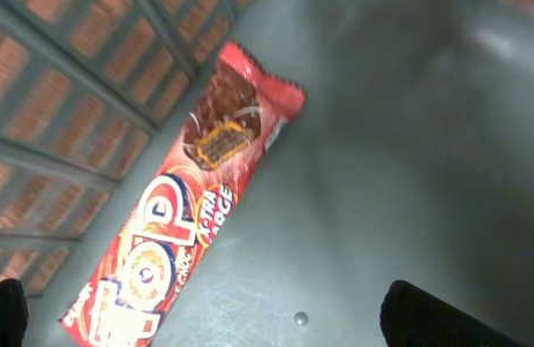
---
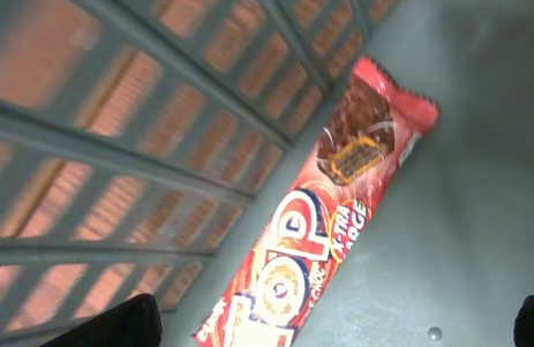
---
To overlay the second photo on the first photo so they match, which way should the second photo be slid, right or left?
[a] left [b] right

[a] left

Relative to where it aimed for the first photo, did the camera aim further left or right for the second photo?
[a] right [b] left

[b] left

